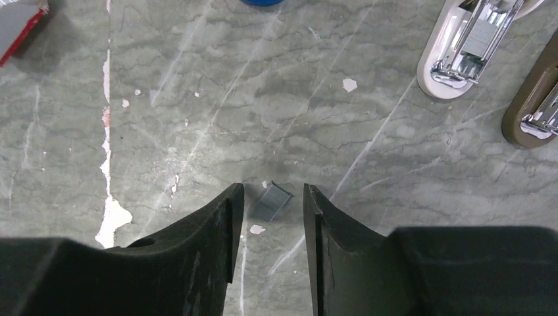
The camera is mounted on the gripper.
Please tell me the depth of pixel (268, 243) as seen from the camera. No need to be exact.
17 cm

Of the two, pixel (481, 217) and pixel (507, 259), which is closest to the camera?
pixel (507, 259)

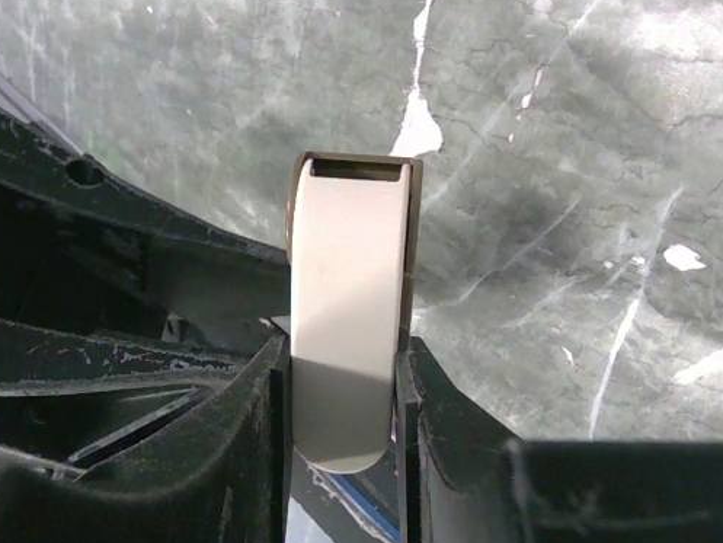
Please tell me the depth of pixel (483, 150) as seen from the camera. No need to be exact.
17 cm

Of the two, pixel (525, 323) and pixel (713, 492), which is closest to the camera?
pixel (713, 492)

